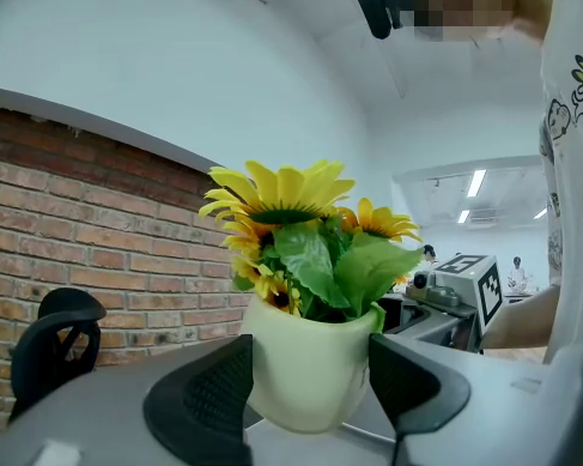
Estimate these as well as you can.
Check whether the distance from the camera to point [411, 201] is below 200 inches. Yes.
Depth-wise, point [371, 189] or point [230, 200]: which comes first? Point [230, 200].
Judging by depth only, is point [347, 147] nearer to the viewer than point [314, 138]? No.
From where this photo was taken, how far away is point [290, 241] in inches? 3.5 inches.
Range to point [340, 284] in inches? 3.5 inches.
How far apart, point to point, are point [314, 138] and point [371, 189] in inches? 36.9 inches.
